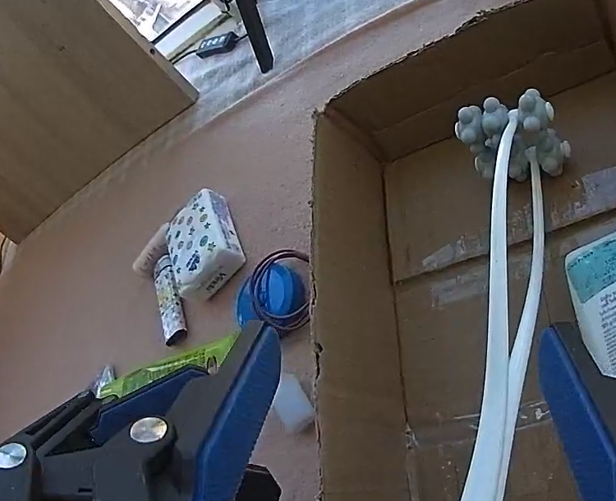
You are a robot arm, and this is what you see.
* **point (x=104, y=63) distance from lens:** 50.4 centimeters
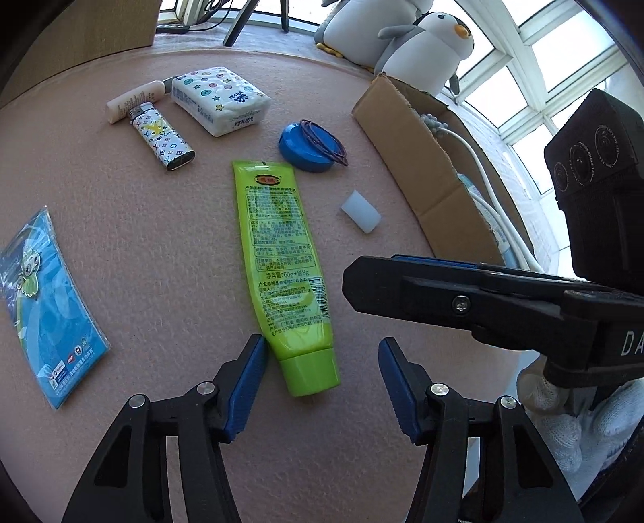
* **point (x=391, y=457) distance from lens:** 13.1 centimeters
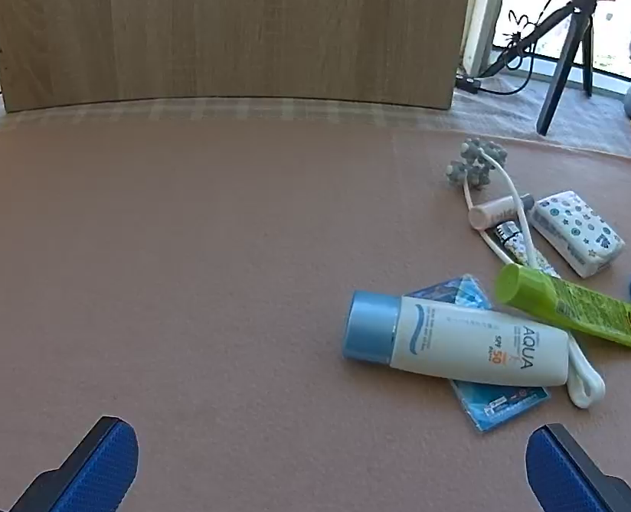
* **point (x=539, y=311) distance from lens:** 27.4 centimeters
